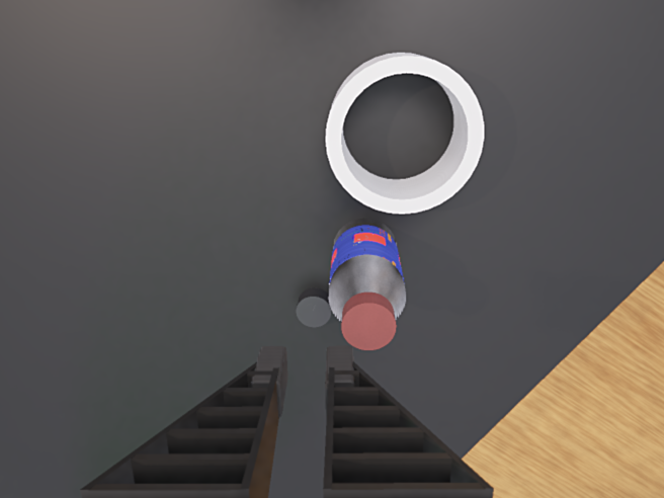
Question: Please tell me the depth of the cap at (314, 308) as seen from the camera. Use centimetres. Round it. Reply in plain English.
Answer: The distance between the lens and the cap at (314, 308) is 40 cm.

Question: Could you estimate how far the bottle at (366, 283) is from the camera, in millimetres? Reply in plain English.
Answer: The bottle at (366, 283) lies at roughly 303 mm from the camera.

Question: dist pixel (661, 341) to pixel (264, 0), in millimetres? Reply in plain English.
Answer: Taking depth into account, pixel (661, 341) and pixel (264, 0) are 1475 mm apart.

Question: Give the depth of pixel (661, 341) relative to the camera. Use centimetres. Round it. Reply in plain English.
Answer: The camera sees pixel (661, 341) at a depth of 141 cm.

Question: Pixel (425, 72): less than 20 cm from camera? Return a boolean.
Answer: false

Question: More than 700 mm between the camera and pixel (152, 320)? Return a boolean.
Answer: false

